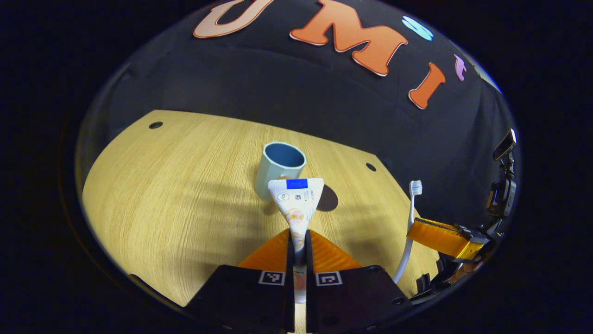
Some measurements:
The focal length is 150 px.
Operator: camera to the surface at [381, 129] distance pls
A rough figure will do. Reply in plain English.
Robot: The camera is separated from the surface at [381, 129] by 549 mm.
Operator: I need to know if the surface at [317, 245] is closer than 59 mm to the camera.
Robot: Nope.
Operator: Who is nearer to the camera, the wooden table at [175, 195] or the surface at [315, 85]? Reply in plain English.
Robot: From the camera's viewpoint, the closer of the wooden table at [175, 195] and the surface at [315, 85] is the wooden table at [175, 195].
